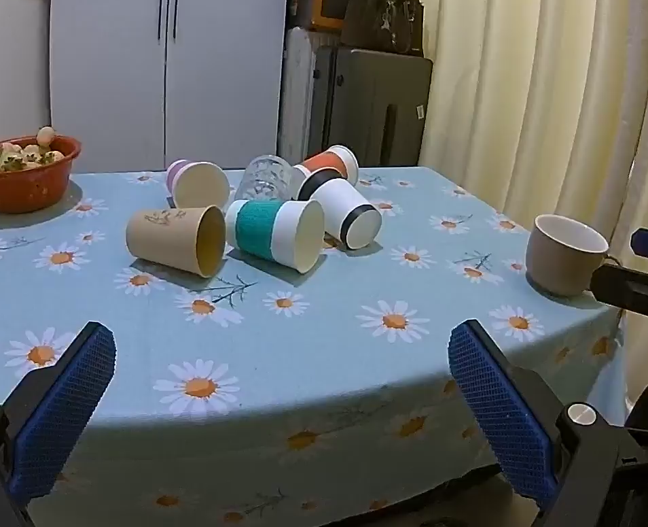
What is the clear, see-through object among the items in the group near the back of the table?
It is a clear cup lying on its side.
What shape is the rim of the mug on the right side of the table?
The mug's rim is round.
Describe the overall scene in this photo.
A table covered with a light blue daisy-print cloth holds a group of cups lying on their sides, an upright mug on the right and a reddish bowl on the left. Behind it are a pale cabinet, a dark suitcase-like case and cream curtains. Two gripper fingers with blue pads reach in from the bottom corners.
Determine whether the surface at <311, 452> or the brown paper cup at <178, 241> is closer to the camera. Tell me briefly.
the surface at <311, 452>
